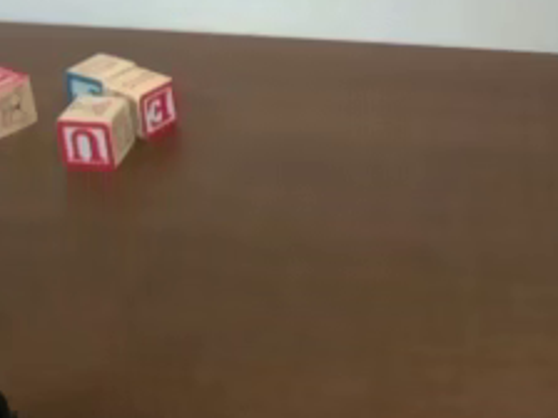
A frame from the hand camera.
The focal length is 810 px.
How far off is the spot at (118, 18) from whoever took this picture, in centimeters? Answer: 65.3 cm
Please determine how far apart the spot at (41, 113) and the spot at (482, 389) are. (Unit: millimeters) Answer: 342 mm
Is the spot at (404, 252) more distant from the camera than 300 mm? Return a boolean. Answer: true
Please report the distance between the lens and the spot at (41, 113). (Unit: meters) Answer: 0.538 m
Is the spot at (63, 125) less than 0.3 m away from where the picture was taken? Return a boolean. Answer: false
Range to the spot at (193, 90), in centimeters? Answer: 55.9 cm
